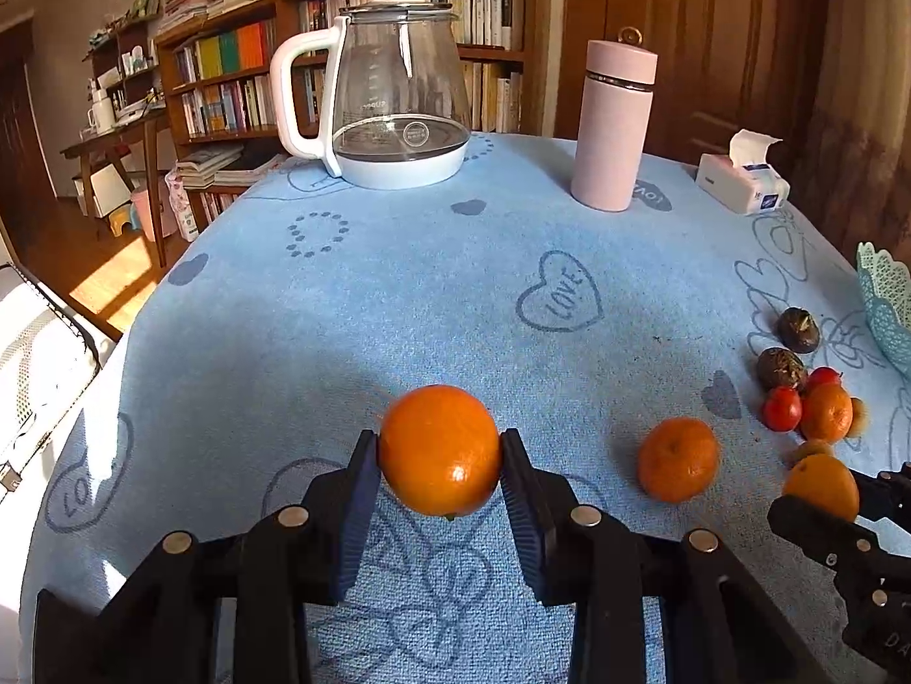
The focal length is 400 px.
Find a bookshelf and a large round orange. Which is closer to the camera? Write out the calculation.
Bookshelf: pixel (286, 10), depth ≈ 90.7 cm
Large round orange: pixel (437, 441), depth ≈ 10.4 cm
Depths: 10.4 < 90.7
Closer: large round orange
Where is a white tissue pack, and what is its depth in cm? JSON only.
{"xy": [741, 177], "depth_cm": 35.5}
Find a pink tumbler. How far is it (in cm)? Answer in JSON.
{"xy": [622, 71], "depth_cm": 25.4}
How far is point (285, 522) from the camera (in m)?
0.075
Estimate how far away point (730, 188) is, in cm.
37.7
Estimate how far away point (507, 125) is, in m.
1.014
